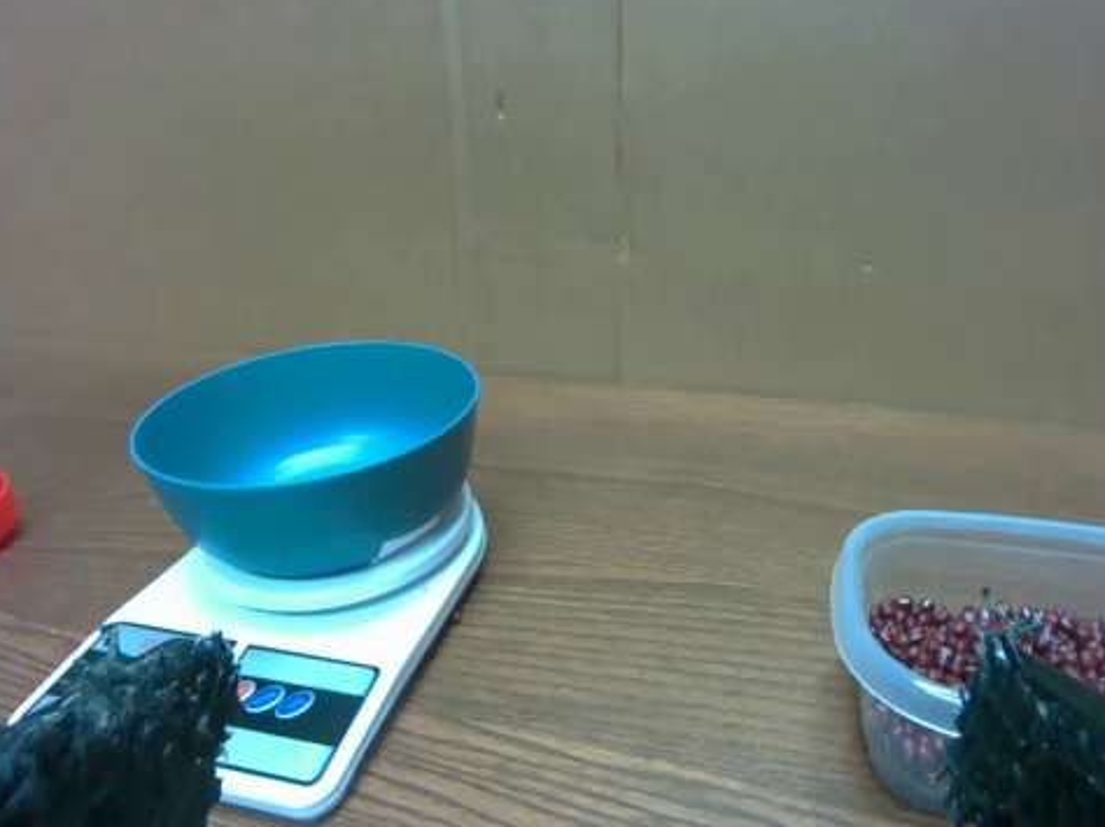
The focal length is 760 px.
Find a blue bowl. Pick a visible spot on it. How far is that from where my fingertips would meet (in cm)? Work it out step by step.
Where the fingertips would meet: at (603, 682), depth ≈ 9.5 cm
Blue bowl: at (301, 453), depth ≈ 45.1 cm
Forward = object depth - fingertip depth = 45.1 - 9.5 = 35.6 cm
Right of the fingertips ≈ -18.0 cm
Down from the fingertips ≈ -0.6 cm
Straight-line distance = √(forward² + right² + down²) = √(35.6² + (-18.0)² + (-0.6)²) = 39.9 cm
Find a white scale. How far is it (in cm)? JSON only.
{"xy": [334, 637], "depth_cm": 34.1}
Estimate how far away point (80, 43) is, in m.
0.677
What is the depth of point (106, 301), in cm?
78.9
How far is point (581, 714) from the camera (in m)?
0.327
